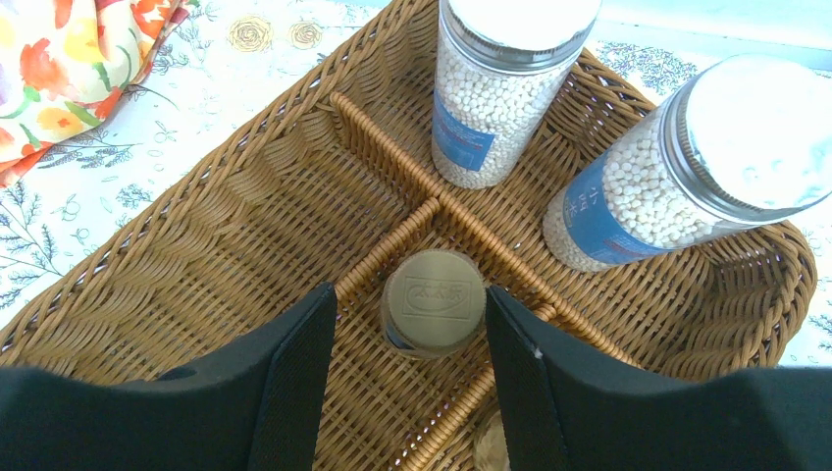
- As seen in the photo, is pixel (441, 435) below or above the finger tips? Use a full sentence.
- Pixel (441, 435) appears below the finger tips in the photo.
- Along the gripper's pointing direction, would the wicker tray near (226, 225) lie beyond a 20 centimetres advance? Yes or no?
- No
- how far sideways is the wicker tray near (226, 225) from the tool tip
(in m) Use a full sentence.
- Seen from the wrist camera, the wicker tray near (226, 225) is offset from the fingertips by 0.12 metres left.
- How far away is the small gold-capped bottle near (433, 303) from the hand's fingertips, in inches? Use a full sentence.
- Measured at the fingertips, my distance to the small gold-capped bottle near (433, 303) is 1 inch.
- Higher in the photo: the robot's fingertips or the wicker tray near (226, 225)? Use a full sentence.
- The wicker tray near (226, 225) is higher in the photo.
